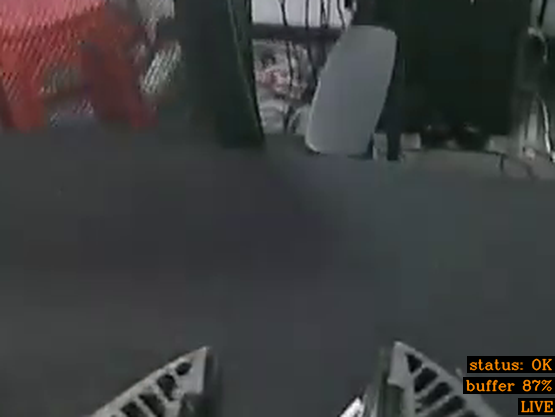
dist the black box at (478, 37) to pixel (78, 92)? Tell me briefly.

Roughly 114.3 centimeters.

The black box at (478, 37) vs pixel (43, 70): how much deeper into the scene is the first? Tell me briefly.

About 98.3 centimeters further away.

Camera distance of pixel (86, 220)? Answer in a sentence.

I'd say 50.8 centimeters.

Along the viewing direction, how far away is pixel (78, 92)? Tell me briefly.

Roughly 57.1 centimeters from the viewpoint.

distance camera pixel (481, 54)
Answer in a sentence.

It's about 156.5 centimeters away.

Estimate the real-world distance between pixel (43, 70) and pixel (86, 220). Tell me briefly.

Somewhere around 12.6 centimeters.

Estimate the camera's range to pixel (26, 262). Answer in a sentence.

The depth is 48.1 centimeters.

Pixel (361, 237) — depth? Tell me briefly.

46.7 centimeters or so.

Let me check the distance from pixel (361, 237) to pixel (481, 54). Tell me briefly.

Approximately 120.3 centimeters.

